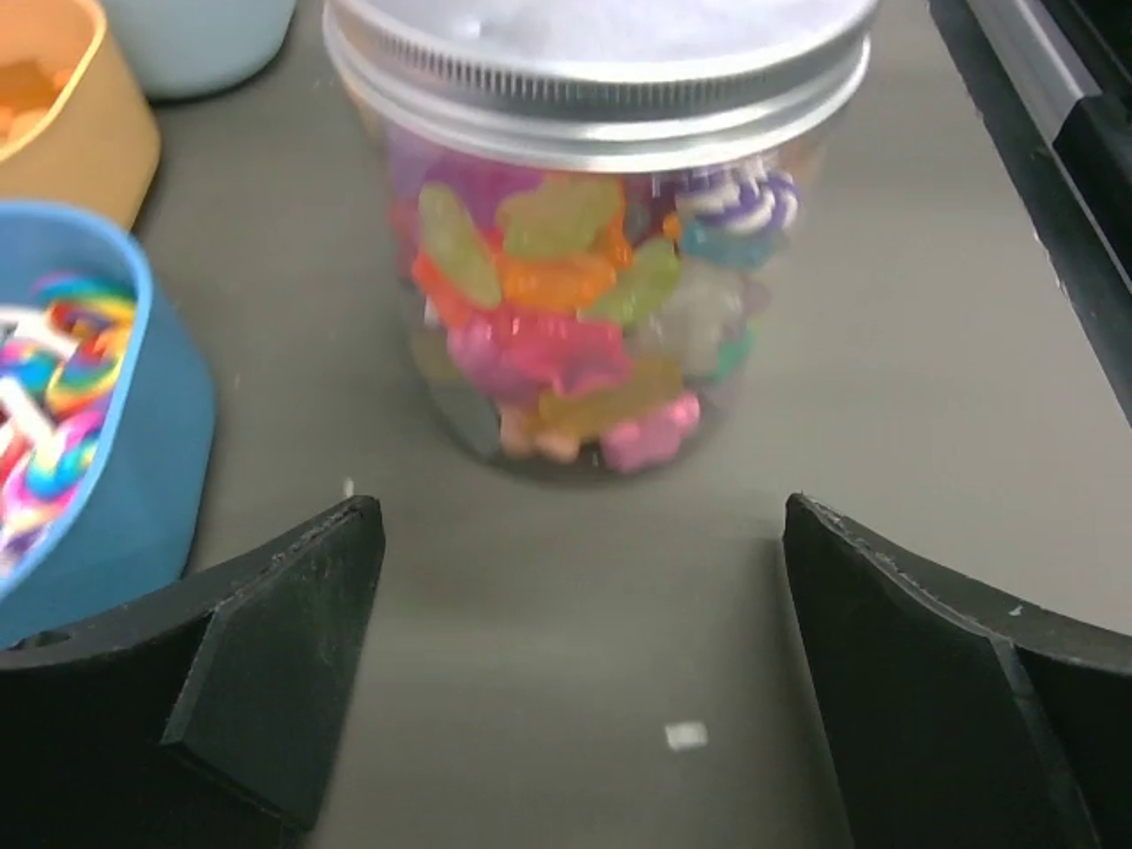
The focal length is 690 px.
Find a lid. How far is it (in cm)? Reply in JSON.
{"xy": [579, 84], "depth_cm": 8.7}
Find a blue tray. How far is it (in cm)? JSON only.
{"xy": [119, 543], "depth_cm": 11.9}
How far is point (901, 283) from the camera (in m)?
0.205
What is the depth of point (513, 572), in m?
0.151
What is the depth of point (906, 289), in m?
0.205
